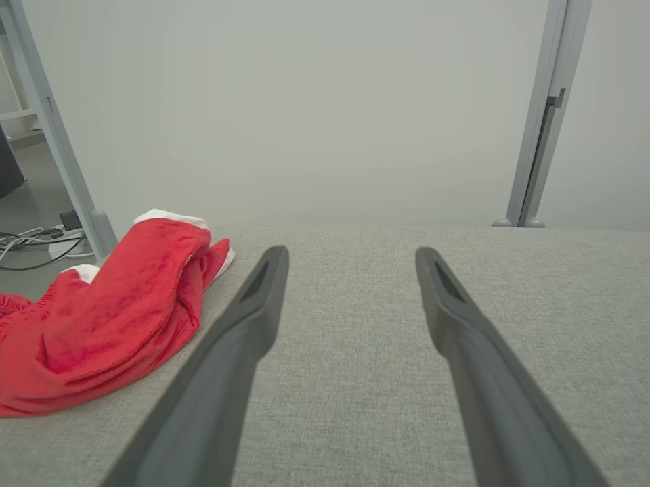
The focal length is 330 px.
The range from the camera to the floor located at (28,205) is one hundred fifty-nine centimetres.
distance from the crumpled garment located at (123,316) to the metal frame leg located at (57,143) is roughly seventy-nine centimetres
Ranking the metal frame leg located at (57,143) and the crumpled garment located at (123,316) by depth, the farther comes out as the metal frame leg.
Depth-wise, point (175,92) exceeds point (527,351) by forty-seven centimetres.
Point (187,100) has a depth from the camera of sixty-nine centimetres.
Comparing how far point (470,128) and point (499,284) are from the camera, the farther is point (470,128).
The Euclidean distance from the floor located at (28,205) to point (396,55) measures one hundred seventy-eight centimetres.
